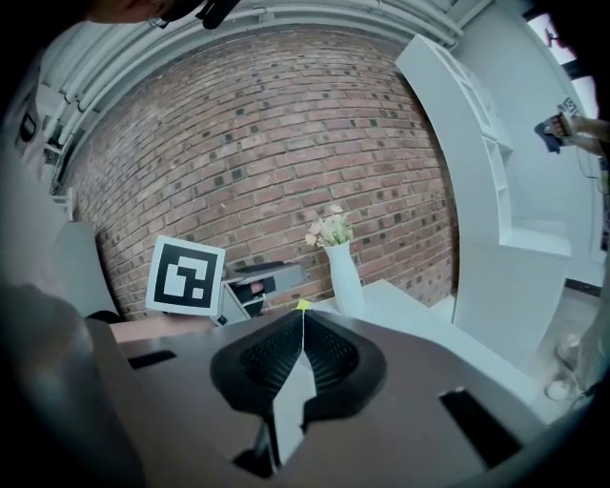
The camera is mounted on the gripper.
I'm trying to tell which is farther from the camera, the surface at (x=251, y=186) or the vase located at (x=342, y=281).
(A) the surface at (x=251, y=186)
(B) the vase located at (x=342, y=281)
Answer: A
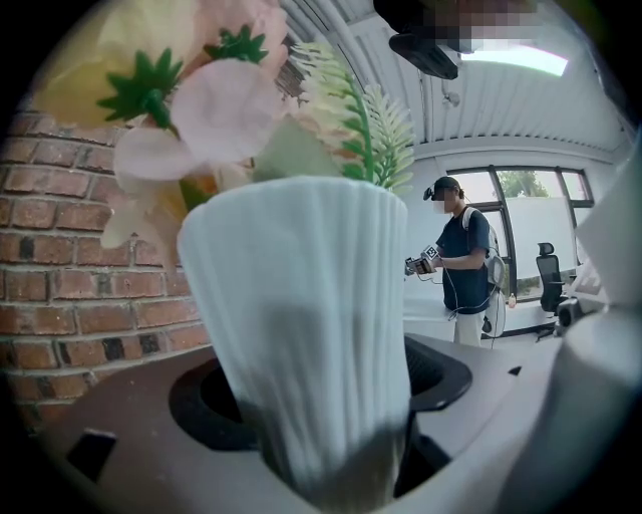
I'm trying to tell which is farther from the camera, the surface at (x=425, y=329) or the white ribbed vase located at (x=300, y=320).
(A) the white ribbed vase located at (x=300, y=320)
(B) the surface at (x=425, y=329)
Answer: B
